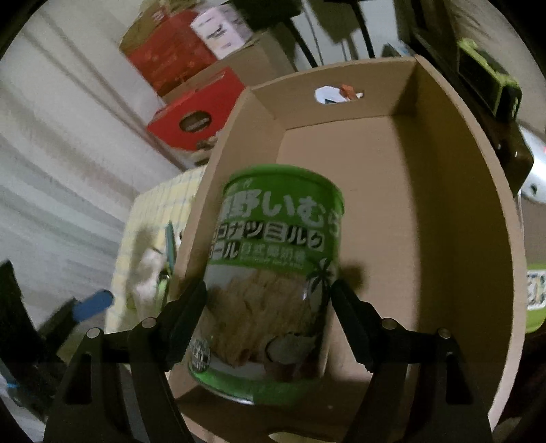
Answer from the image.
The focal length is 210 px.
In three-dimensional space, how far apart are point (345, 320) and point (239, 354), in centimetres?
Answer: Around 5.1 cm.
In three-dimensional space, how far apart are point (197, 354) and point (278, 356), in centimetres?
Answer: Around 4.4 cm.
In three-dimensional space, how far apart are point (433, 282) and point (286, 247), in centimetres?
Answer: Around 14.1 cm.
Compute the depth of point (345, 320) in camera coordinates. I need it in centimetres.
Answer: About 8.6 cm.
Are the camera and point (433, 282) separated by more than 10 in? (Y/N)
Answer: N
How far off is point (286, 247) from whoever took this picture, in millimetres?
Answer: It's about 99 mm away.
